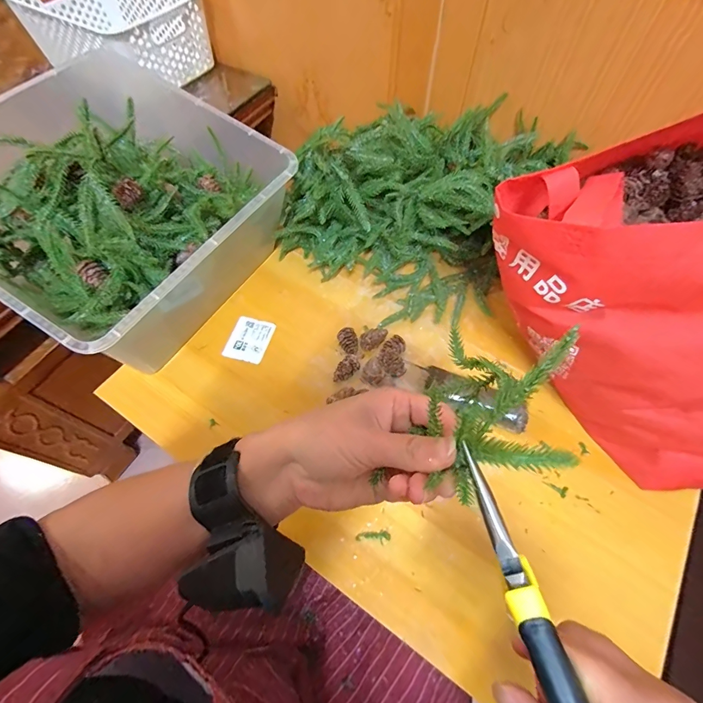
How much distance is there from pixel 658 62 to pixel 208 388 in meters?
0.63

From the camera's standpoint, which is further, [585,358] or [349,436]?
[585,358]

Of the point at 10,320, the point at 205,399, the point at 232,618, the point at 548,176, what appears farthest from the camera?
the point at 10,320

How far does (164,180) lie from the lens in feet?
1.39

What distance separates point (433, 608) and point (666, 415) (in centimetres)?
27.1

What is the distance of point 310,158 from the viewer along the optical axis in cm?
44.7

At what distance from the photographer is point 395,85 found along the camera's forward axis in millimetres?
604

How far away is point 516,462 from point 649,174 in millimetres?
336

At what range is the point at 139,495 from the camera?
0.855ft

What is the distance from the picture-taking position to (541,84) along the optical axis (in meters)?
0.49

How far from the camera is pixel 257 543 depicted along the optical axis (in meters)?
0.20

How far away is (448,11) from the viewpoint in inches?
19.19

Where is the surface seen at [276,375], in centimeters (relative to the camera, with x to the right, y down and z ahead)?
(-9.1, 2.9, 45.1)

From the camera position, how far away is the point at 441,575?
1.108 feet

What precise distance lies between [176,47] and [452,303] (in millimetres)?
655

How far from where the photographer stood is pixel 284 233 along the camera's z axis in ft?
1.64

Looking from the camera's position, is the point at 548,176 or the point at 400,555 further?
the point at 400,555

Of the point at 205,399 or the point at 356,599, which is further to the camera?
the point at 205,399

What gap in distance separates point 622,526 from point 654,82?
488mm

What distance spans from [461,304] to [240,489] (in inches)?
14.39

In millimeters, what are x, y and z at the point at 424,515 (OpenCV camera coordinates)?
(72, 160, 366)

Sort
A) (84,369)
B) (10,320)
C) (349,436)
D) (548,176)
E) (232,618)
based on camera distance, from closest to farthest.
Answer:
(349,436) → (548,176) → (232,618) → (10,320) → (84,369)

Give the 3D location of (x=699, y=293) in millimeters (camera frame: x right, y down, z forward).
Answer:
(250, -42, 268)
